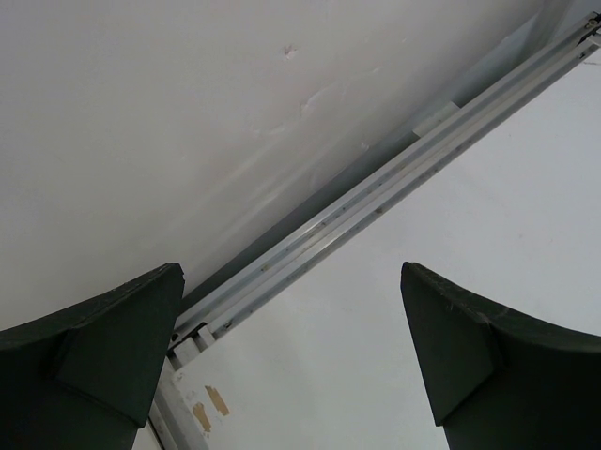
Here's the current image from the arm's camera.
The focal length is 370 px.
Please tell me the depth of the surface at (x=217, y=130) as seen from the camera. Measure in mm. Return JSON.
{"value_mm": 273}
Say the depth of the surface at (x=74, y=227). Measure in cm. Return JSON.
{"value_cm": 25.1}
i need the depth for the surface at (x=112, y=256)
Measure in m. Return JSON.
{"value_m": 0.299}
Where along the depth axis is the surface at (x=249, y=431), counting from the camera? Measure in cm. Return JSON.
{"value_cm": 31.1}
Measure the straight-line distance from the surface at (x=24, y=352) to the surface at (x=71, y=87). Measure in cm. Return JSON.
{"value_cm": 16.4}
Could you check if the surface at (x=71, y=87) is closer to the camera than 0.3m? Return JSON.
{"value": true}
